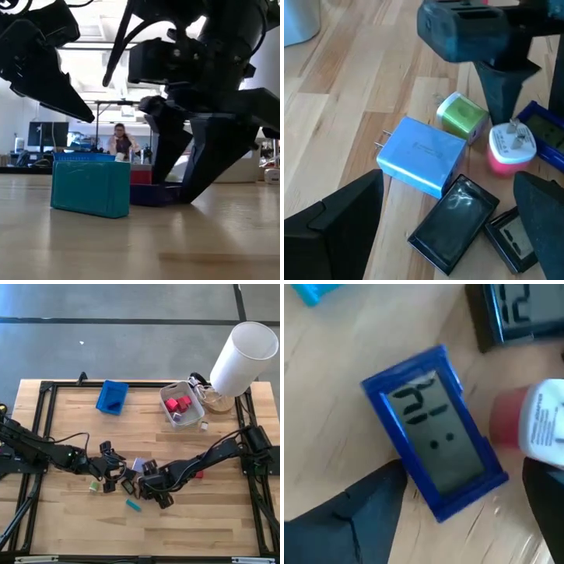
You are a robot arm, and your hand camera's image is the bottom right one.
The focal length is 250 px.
[request] What is the vertical displacement of the plug at <552, 424> from the gripper axis in the gripper's own frame? Use centimeters.
[reply] The plug at <552, 424> is 2.7 centimeters up.
[request] Is the little clock at <435, 439> less than 5 centimeters from where the fingers end?
[reply] Yep
[request] side-to-side offset of the plug at <552, 424> from fingertips
Use centimeters.
[reply] Should be 2.5 centimeters right.
